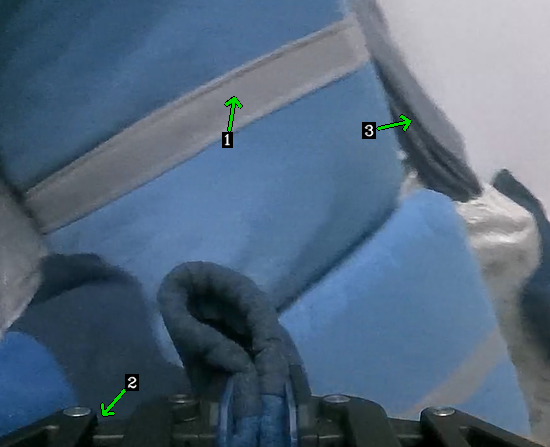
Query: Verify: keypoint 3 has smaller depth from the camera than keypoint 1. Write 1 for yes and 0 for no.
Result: 0
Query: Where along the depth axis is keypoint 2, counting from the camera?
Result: ~0.254 m
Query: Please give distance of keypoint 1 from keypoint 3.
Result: ~0.246 m
